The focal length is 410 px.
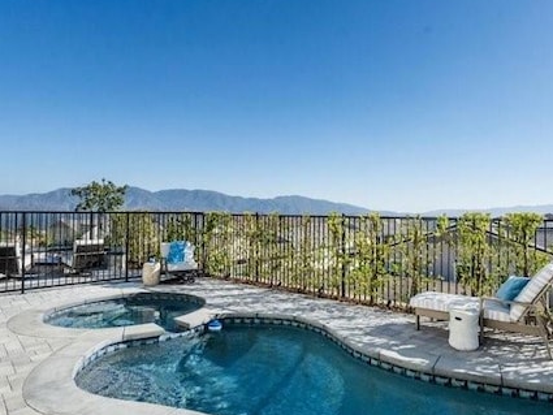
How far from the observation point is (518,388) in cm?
366

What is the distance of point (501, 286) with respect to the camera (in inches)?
190

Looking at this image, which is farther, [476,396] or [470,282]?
[470,282]

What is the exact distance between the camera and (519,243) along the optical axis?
5.23 metres

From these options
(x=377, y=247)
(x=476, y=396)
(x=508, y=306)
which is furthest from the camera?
(x=377, y=247)

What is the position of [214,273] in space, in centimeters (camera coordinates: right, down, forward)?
(-147, 164, 1015)

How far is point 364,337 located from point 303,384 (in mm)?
1166

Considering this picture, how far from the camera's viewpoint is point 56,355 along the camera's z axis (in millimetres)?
4793

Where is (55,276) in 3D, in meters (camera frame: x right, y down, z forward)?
(-5.36, 1.73, 10.81)

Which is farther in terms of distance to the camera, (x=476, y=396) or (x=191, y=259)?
(x=191, y=259)

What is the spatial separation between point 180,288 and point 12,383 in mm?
4755

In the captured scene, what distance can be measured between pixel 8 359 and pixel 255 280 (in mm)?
5093

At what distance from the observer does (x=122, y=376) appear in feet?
15.7

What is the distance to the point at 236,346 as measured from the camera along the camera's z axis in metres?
5.74

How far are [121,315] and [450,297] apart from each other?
5508mm

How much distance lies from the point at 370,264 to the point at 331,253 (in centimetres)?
89

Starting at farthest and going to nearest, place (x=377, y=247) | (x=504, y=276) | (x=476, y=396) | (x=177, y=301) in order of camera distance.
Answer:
1. (x=177, y=301)
2. (x=377, y=247)
3. (x=504, y=276)
4. (x=476, y=396)

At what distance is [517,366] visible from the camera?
3972 mm

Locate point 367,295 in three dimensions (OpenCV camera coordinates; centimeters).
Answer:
(163, 159, 701)

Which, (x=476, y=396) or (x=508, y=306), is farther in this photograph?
(x=508, y=306)

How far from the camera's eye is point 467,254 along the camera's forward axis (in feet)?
18.8

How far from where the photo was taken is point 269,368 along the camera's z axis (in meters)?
4.92

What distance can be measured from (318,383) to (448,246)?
3112 millimetres
